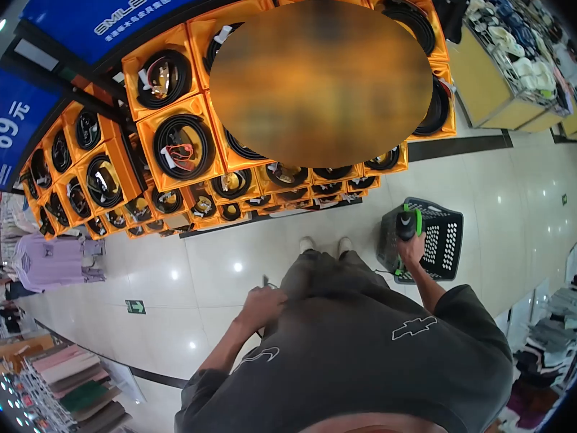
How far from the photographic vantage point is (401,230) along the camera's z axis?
2.104 feet

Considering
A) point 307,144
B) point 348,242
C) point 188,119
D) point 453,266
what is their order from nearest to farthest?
point 188,119, point 307,144, point 453,266, point 348,242

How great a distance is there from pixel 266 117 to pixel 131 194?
33.9 centimetres

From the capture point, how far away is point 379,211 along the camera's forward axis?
1523 millimetres

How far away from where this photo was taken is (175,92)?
0.314m

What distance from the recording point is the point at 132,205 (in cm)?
71.4

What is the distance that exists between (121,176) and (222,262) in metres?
1.279

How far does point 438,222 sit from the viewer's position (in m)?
1.235

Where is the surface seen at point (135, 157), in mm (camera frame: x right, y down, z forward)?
(-367, -142, 428)

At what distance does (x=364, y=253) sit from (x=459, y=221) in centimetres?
70.4

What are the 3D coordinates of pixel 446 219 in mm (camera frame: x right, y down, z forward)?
(976, 24, 1116)

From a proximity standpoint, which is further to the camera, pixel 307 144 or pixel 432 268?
pixel 432 268

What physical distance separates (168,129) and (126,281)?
2.215 m

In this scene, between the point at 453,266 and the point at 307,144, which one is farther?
the point at 453,266

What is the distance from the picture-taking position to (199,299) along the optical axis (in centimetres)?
164.8

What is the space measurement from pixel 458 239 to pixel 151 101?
1.424m

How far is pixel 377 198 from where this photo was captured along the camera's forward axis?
1.530m

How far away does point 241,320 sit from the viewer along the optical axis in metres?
0.424

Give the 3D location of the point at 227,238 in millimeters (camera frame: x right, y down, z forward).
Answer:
(-430, 159, 1536)

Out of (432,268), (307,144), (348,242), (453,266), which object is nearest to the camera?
(307,144)

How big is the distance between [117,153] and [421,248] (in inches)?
34.70

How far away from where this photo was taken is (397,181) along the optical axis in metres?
1.482

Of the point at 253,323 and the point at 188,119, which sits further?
the point at 253,323
